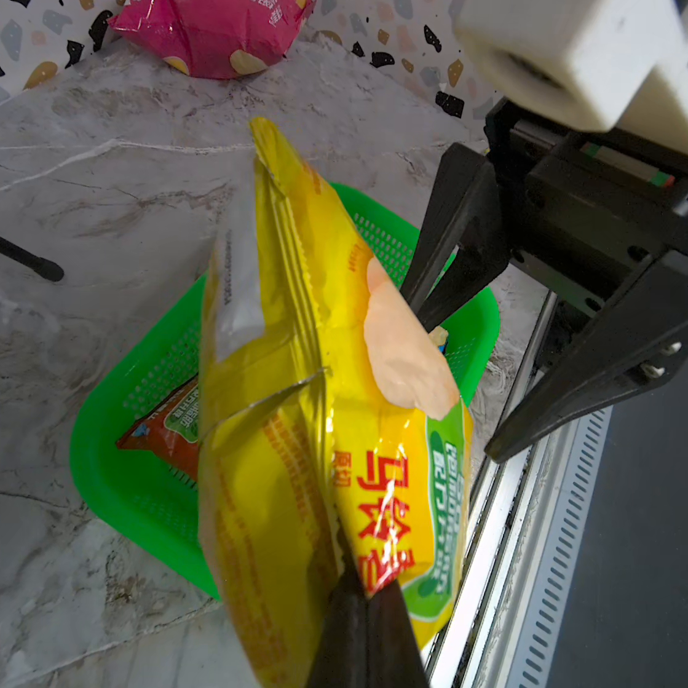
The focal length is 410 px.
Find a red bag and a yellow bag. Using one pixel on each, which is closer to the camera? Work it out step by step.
Red bag: at (221, 24), depth ≈ 54.6 cm
Yellow bag: at (336, 424), depth ≈ 9.1 cm
Depths: 9.1 < 54.6
Closer: yellow bag
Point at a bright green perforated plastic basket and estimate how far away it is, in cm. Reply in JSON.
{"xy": [126, 483], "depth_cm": 32.2}
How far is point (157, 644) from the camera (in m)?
0.343
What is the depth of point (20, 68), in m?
0.532
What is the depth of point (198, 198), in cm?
52.2
